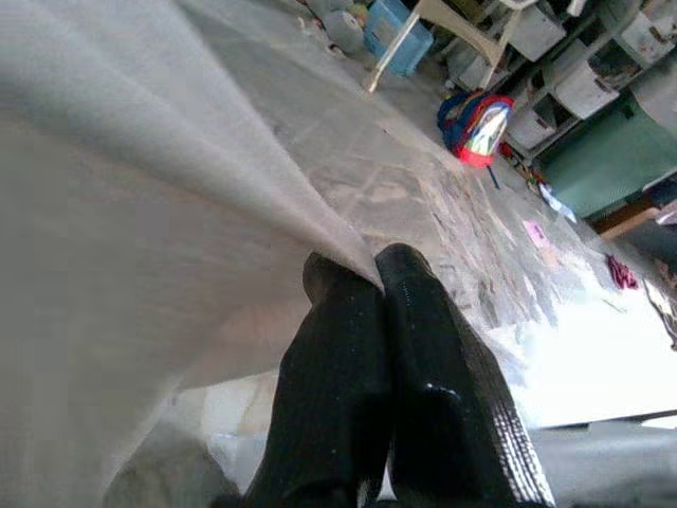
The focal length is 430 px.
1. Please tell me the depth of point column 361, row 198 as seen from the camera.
1.22 m
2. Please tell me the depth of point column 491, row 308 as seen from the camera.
1.31 m
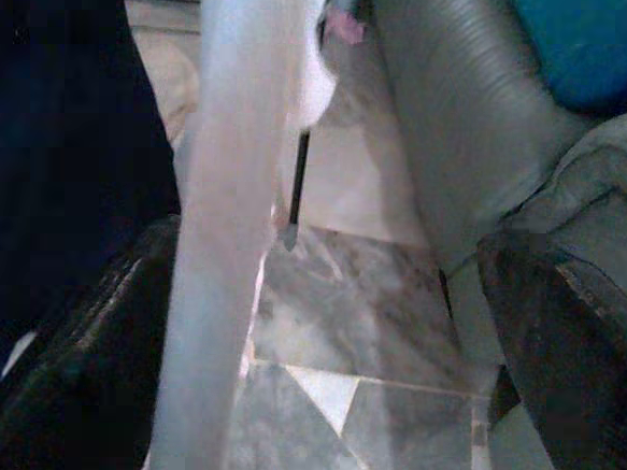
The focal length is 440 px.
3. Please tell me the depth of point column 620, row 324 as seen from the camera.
0.06 m
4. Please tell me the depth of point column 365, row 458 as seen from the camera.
0.71 m
